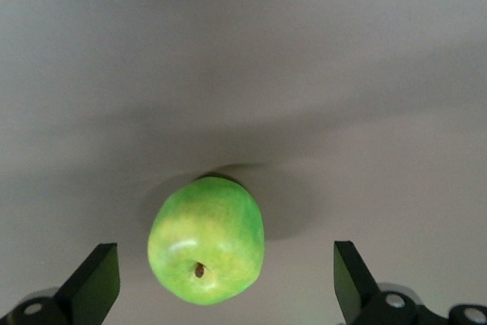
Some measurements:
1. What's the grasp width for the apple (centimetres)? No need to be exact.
8 centimeters.
